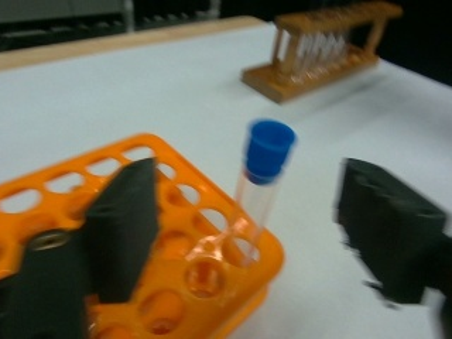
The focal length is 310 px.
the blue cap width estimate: 1.3 cm.
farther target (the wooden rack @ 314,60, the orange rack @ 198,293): The wooden rack.
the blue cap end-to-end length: 2.2 cm.
